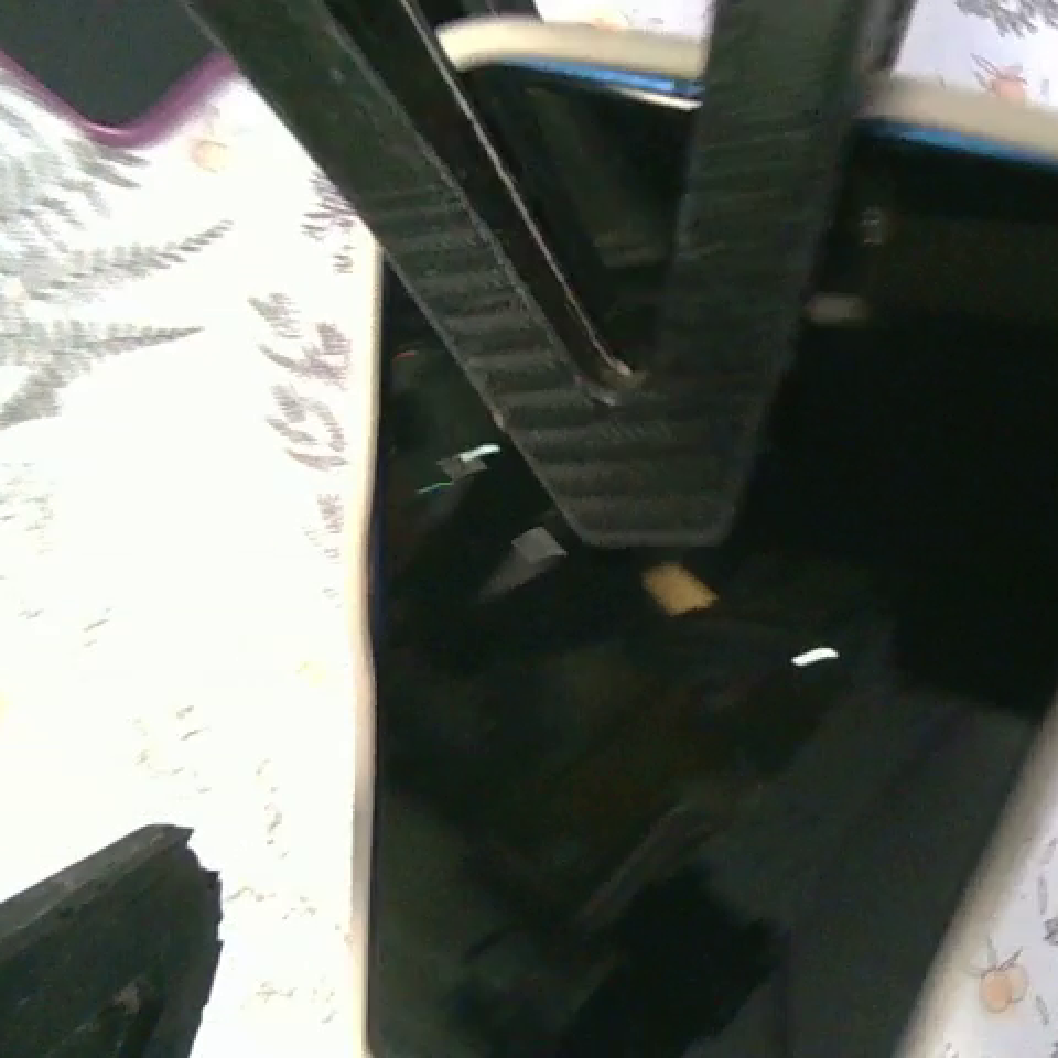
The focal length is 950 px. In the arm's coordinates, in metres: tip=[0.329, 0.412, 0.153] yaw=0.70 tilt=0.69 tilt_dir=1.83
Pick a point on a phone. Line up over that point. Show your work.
Phone: pixel (717, 765)
Spot straight below the gripper: (644, 862)
Offset right in the image ≈ 0.005 m
Offset up in the image ≈ 0.011 m
Image right, in the arm's axes = (cos(yaw), sin(yaw)) = (cos(0.70), sin(0.70)) = (0.765, 0.644)
Image up, in the arm's axes = (-sin(yaw), cos(yaw)) = (-0.644, 0.765)
Move = offset right · image right + offset up · image up = 0.005 · (0.765, 0.644) + 0.011 · (-0.644, 0.765) = (-0.003, 0.012) m
Goal = tip + move = (0.329, 0.412) + (-0.003, 0.012) = (0.326, 0.424) m
Length of the move = √((-0.003)² + 0.012²) = 0.012 m
Lined up before moving (within 0.02 m)? 0.012 < 0.02, so yes
